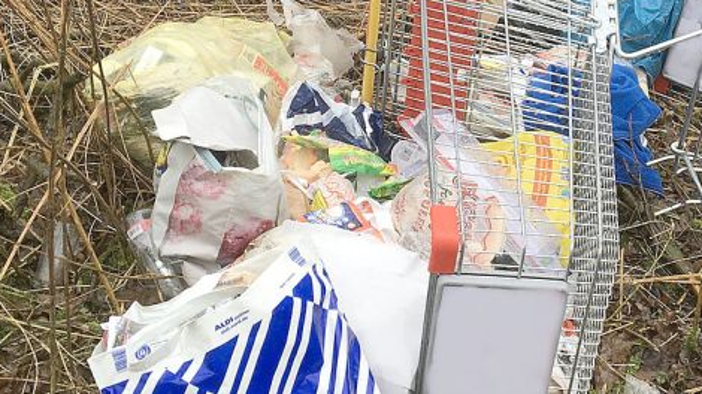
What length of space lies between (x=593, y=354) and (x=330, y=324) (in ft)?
2.44

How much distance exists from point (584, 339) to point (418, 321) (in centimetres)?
45

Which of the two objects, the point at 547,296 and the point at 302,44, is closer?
the point at 547,296

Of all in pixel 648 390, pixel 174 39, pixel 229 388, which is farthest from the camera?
pixel 174 39

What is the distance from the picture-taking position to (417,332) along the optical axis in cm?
287

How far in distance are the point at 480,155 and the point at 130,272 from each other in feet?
3.52

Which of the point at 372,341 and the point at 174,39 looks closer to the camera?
the point at 372,341

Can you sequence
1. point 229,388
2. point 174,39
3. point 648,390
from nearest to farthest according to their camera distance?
point 229,388 → point 648,390 → point 174,39

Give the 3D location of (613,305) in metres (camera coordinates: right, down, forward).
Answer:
(0.85, 0.35, 3.45)

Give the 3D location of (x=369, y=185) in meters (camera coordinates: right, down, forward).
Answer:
(0.06, -0.04, 3.41)

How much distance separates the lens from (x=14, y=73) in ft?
8.10

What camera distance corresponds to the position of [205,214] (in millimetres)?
3118

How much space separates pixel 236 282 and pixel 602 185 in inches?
41.9

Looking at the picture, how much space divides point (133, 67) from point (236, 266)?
3.14ft

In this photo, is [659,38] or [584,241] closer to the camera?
[584,241]

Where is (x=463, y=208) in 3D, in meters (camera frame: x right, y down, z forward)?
(0.30, 0.03, 2.82)

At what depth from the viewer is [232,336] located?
8.54 feet

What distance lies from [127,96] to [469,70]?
1.09m

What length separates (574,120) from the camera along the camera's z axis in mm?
3100

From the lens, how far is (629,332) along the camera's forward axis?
3364 mm

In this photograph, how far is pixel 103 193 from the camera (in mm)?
3408

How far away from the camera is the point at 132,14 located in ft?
14.1

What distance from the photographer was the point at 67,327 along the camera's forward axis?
2.83 meters
